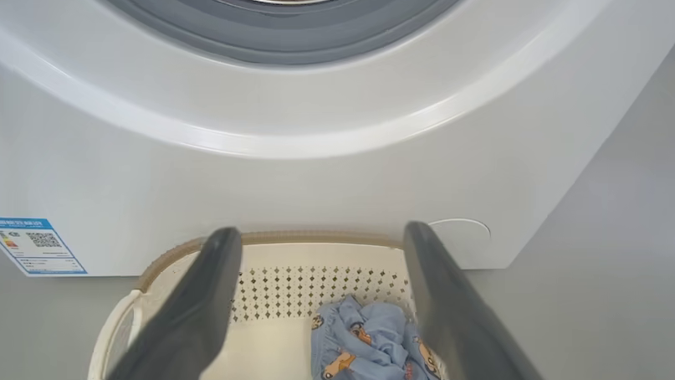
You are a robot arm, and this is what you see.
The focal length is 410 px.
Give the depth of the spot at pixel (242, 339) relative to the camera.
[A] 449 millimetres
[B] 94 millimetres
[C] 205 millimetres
A
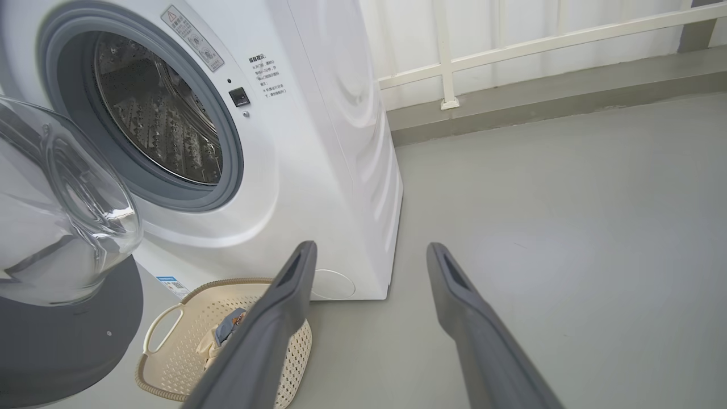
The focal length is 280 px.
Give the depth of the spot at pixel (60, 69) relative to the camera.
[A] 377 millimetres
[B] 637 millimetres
A
